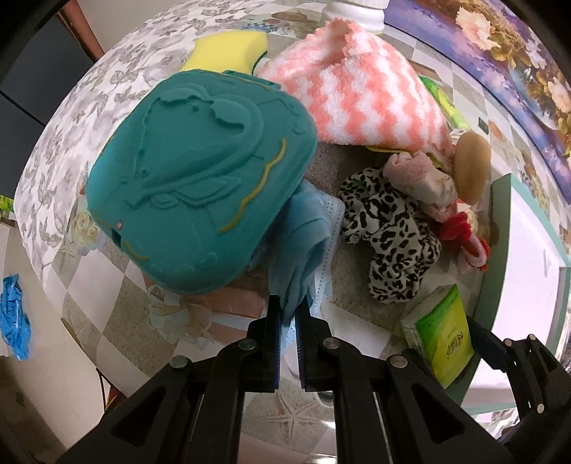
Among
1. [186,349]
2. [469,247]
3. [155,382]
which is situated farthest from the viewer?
[186,349]

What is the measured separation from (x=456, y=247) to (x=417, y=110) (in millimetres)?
98

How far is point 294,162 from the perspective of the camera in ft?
0.204

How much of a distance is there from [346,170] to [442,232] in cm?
8.1

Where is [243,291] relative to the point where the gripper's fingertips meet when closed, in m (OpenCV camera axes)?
(-0.027, -0.004, 0.009)

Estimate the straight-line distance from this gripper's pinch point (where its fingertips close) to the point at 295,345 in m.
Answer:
0.033

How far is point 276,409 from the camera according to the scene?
0.417 ft

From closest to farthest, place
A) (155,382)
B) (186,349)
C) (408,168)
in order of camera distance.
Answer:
1. (155,382)
2. (408,168)
3. (186,349)

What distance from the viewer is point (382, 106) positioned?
0.092 metres

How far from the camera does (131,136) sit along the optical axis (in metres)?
0.059

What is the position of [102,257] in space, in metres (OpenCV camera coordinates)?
(-0.157, 0.011, 0.142)

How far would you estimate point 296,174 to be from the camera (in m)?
0.065

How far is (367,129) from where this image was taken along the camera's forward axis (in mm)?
101

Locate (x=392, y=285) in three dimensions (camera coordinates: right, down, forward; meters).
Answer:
(0.062, 0.023, 0.115)

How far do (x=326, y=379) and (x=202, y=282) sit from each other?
0.051 metres

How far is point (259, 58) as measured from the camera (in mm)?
153

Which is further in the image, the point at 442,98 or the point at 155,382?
the point at 442,98

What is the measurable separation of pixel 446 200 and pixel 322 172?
87 mm

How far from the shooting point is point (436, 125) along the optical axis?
0.339 feet

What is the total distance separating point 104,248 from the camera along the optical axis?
143 millimetres

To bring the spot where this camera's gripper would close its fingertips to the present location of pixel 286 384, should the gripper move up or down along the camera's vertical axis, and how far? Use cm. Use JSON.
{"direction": "down", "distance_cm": 6.2}

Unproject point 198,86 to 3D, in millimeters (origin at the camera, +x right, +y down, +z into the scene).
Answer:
(-32, -60, 62)

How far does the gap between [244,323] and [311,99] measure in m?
0.144

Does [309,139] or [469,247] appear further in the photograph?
[469,247]

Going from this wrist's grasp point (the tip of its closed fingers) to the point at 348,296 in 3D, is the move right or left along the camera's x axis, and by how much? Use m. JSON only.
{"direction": "right", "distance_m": 0.042}

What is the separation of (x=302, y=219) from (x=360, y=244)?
0.073 m
